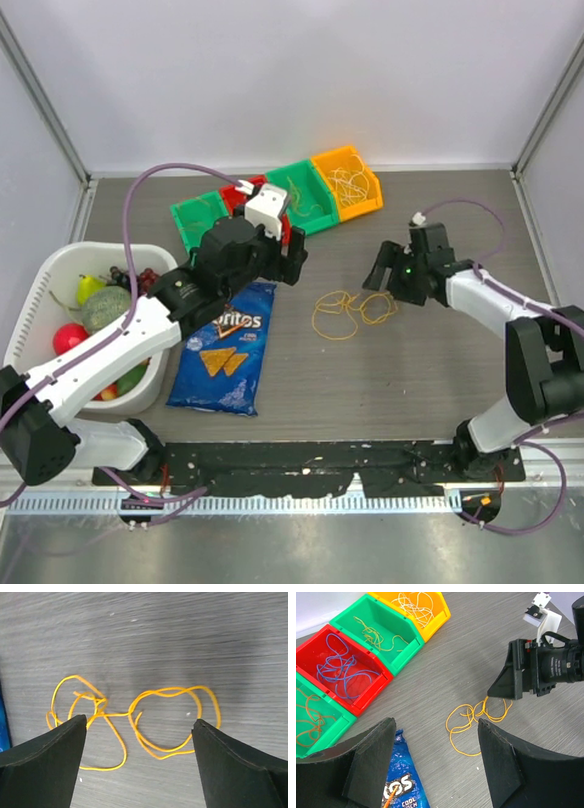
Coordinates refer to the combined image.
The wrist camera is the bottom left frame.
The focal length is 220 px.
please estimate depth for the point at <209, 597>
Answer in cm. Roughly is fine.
15 cm.
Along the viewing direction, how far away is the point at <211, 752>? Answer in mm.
106 mm.
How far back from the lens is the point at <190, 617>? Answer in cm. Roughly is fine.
16 cm.
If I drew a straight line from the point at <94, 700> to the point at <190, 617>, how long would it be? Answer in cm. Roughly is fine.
12 cm.
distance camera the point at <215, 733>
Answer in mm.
111 mm.
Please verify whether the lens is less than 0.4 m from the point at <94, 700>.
Yes.
